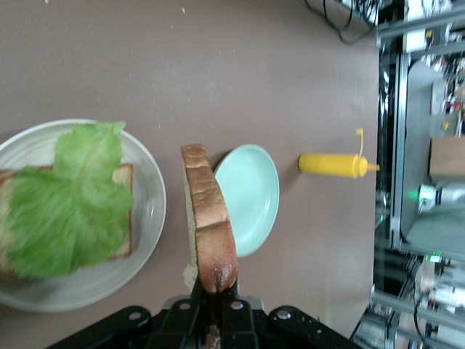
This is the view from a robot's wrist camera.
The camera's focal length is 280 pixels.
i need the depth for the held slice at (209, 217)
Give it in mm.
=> 146
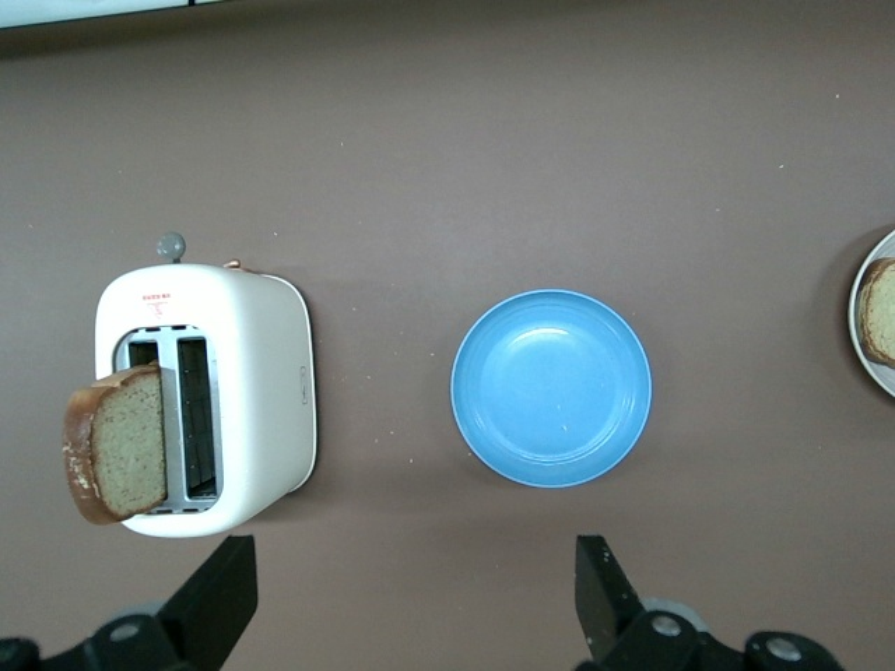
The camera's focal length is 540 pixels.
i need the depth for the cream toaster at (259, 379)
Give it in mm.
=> 449
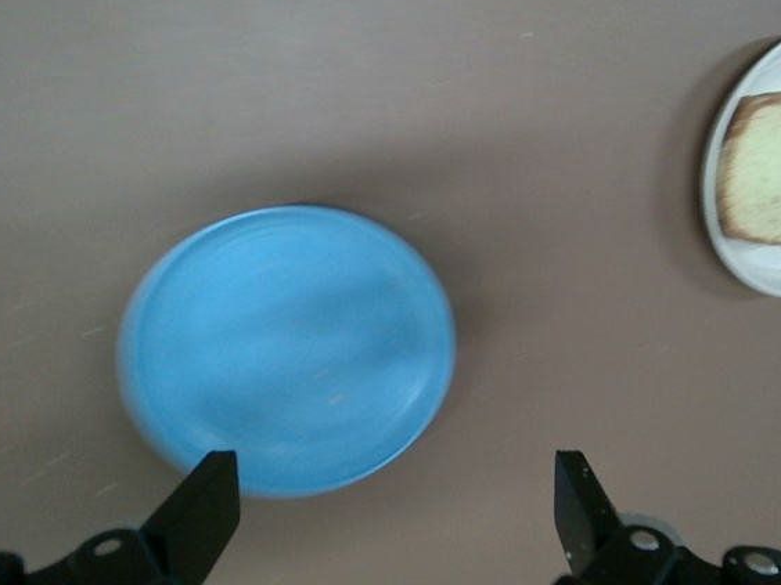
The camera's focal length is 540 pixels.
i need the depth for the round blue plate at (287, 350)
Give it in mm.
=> 355
